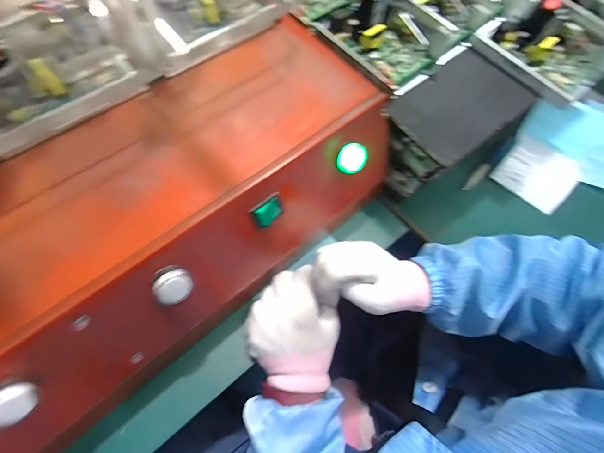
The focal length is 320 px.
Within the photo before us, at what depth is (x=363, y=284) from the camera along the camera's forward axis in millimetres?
321

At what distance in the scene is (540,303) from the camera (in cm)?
33.0

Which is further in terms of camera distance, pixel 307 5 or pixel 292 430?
pixel 307 5

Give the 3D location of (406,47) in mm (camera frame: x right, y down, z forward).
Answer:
(116, -198, 353)

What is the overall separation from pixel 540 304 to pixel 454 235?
0.188 metres

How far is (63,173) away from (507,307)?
0.430 metres

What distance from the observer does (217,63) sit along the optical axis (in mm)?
329

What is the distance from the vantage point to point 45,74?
0.253 m

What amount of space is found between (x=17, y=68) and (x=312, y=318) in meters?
0.324

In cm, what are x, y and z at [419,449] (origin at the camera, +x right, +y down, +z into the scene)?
(10.6, 20.1, 28.5)

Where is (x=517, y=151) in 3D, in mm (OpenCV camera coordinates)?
(303, -105, 448)

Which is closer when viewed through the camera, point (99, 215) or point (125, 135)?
point (99, 215)

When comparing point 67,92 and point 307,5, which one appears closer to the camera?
point 67,92

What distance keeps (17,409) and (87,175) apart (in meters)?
0.173

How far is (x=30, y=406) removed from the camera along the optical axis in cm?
21.7

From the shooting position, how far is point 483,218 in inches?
19.22

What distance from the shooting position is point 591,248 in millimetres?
344

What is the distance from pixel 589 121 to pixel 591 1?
0.679 ft

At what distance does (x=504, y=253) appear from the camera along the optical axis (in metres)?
0.367

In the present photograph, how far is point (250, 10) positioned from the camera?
319 mm

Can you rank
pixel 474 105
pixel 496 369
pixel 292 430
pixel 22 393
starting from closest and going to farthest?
1. pixel 22 393
2. pixel 292 430
3. pixel 474 105
4. pixel 496 369

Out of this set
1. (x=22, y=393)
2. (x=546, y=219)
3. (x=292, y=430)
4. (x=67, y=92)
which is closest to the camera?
(x=22, y=393)

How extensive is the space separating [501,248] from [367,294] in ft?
0.594
